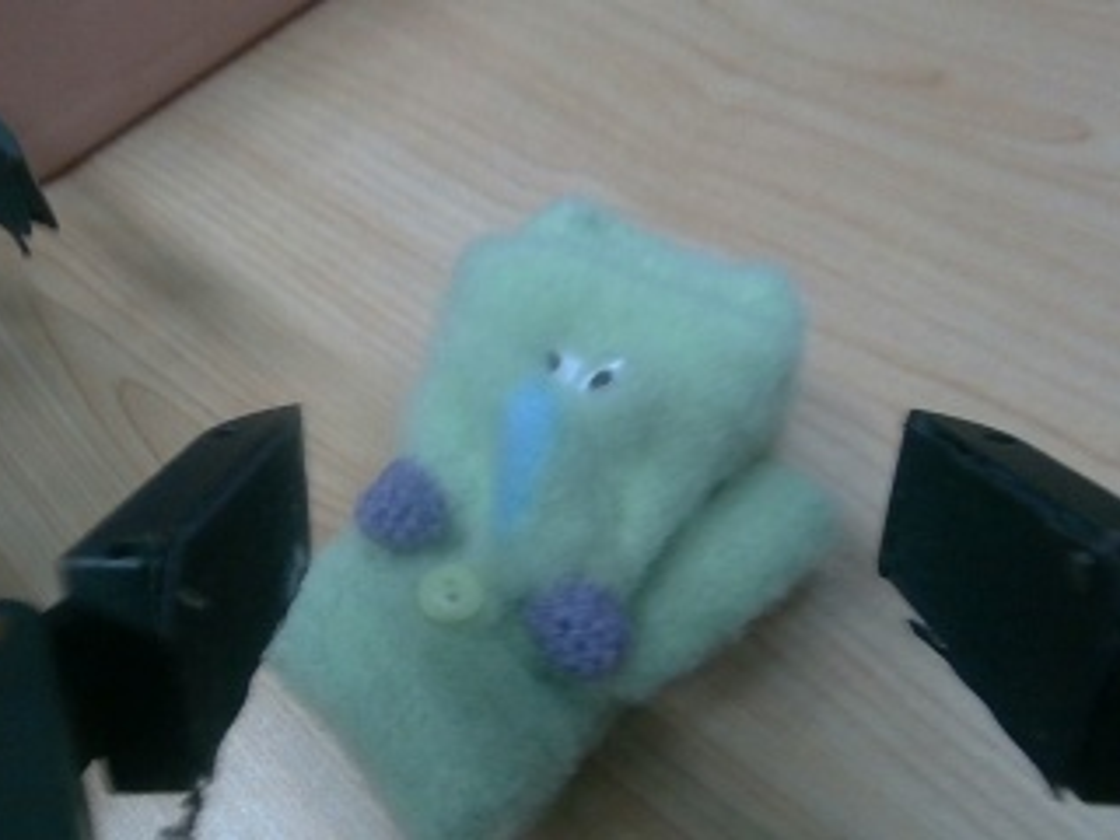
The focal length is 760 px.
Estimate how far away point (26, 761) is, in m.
0.050
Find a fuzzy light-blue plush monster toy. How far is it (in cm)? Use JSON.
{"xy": [586, 526], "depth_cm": 12.3}
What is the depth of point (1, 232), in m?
0.237
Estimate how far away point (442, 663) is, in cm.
12.2
